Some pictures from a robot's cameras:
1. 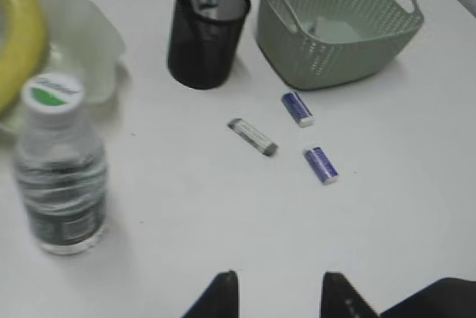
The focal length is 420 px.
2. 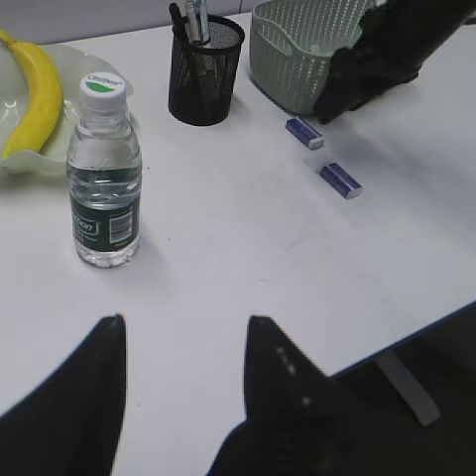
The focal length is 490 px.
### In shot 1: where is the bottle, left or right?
Left.

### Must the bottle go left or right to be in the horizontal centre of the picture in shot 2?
Right.

